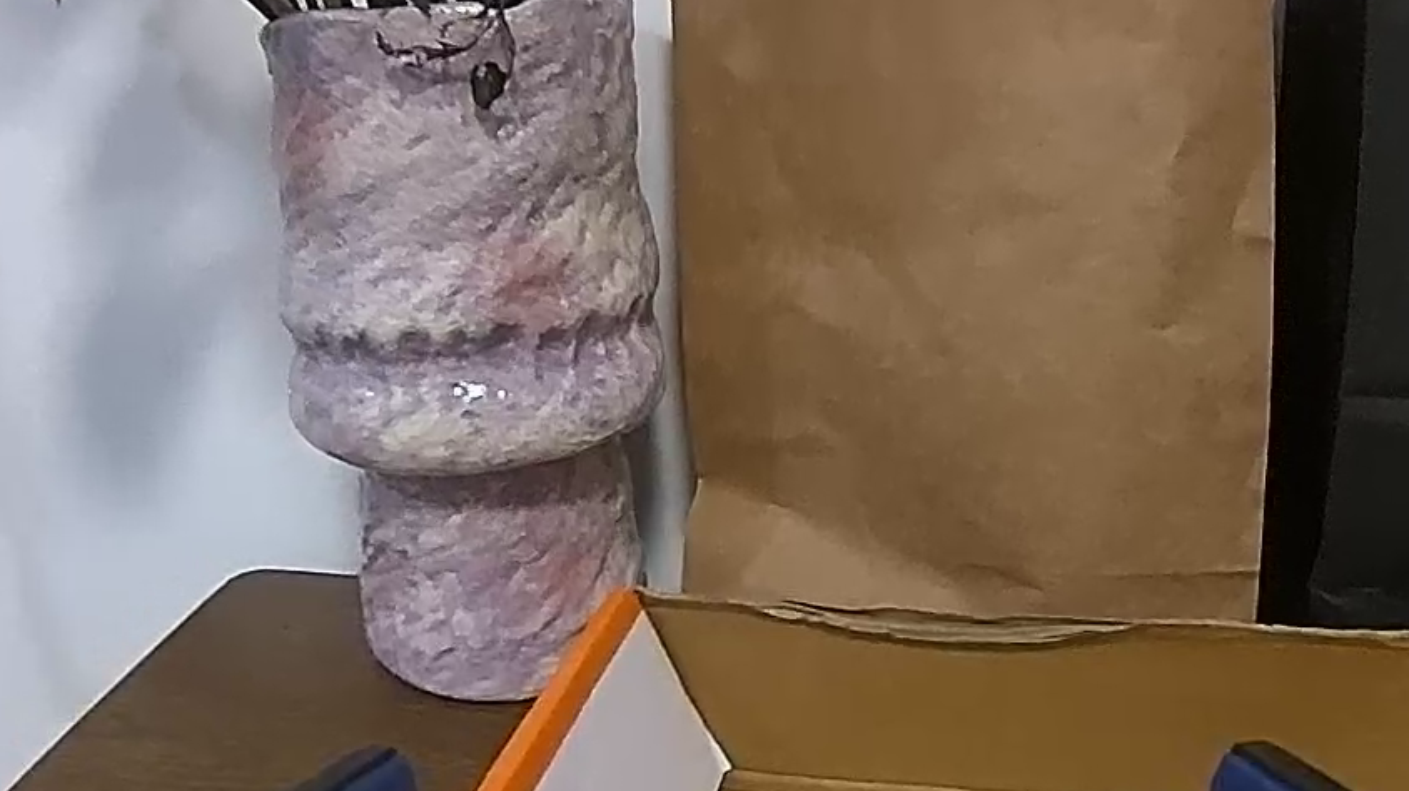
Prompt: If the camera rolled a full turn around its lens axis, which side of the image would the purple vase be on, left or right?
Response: left

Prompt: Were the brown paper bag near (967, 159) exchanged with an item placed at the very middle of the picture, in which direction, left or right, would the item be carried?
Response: right

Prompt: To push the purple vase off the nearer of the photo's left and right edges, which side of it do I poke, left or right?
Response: right

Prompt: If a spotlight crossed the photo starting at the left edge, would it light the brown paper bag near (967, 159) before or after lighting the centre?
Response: after

